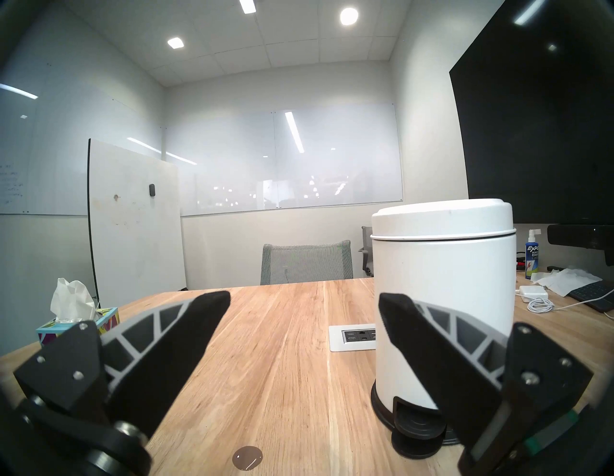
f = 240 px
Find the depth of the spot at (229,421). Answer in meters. 0.27 m
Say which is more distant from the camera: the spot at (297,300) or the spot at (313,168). The spot at (313,168)
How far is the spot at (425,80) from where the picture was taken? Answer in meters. 1.84 m
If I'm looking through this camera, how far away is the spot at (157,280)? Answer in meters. 2.30 m
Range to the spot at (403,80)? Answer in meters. 2.34 m
